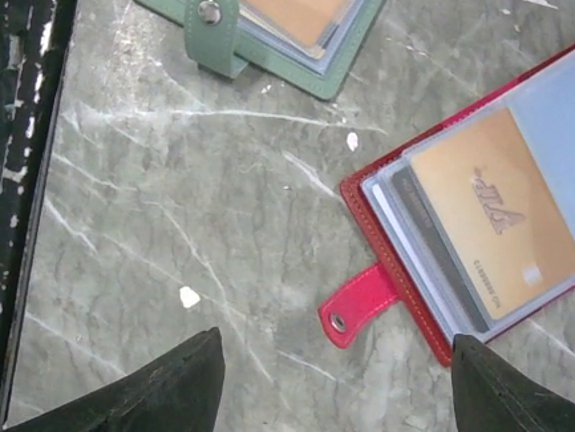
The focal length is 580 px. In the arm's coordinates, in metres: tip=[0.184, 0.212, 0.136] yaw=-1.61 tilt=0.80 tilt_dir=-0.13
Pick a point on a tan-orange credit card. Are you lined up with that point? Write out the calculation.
Tan-orange credit card: at (476, 168)
Where the gripper would land if lowered vertically: (319, 297)
Error right in the picture ≈ 0.073 m
Error up in the picture ≈ 0.060 m
Picture right, in the arm's axes = (cos(yaw), sin(yaw)) = (cos(-1.61), sin(-1.61)) = (-0.039, -0.999)
Picture up, in the arm's axes = (-sin(yaw), cos(yaw)) = (0.999, -0.039)
Move = error right × picture right + error up × picture up = 0.073 × (-0.039, -0.999) + 0.060 × (0.999, -0.039) = (0.057, -0.075) m
New position = tip + move = (0.184, 0.212) + (0.057, -0.075) = (0.241, 0.137) m
Distance to move = √(0.057² + (-0.075)²) = 0.094 m
Lined up (within 0.02 m)? 0.094 ≥ 0.02, so no
